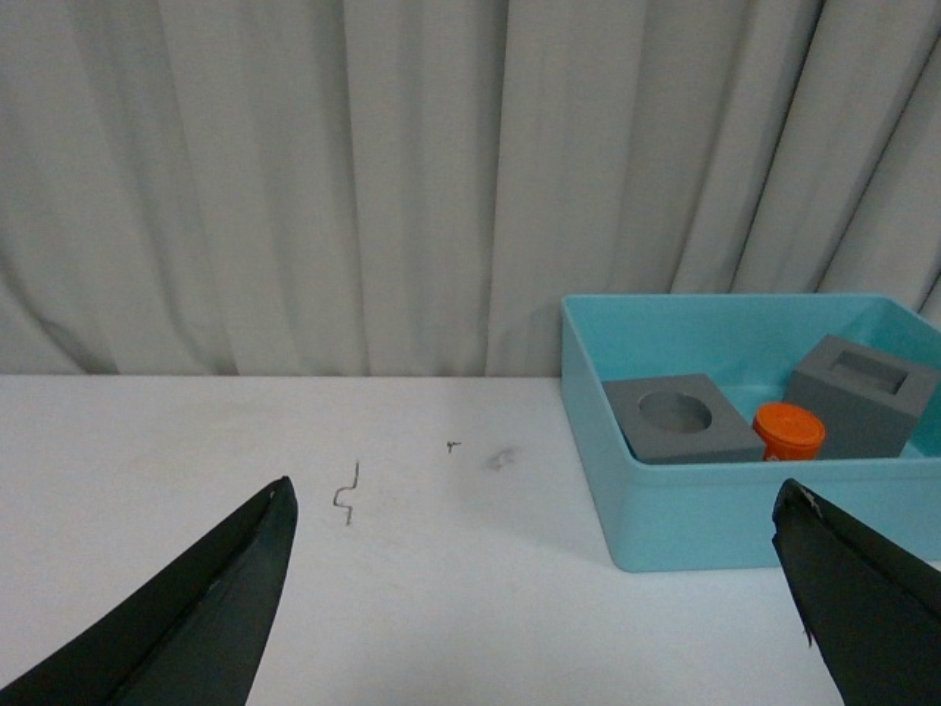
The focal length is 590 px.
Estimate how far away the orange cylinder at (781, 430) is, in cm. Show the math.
Actual size ≈ 4.5 cm
Edges: (755, 430), (825, 430)
Apparent size = 825 - 755 = 70 px
Distance = focal length × actual size / apparent size = 590 × 4.5 / 70 = 37.9 cm
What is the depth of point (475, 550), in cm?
41.3
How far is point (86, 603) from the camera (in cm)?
37.3
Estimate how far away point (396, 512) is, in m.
0.442
